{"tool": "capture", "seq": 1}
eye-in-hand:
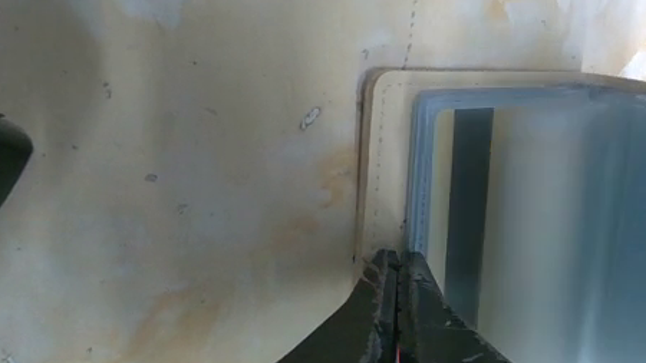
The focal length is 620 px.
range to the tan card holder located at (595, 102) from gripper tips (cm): 7.8
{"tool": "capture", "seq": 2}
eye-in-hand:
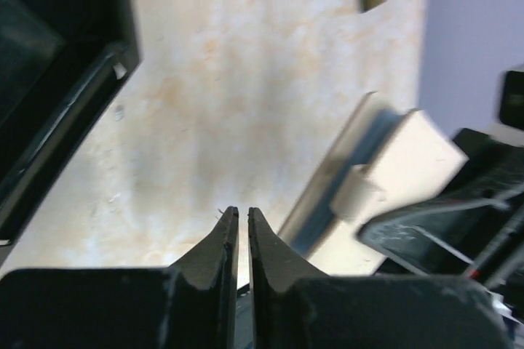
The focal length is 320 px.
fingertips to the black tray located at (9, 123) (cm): 11.3
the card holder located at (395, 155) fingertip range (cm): 8.1
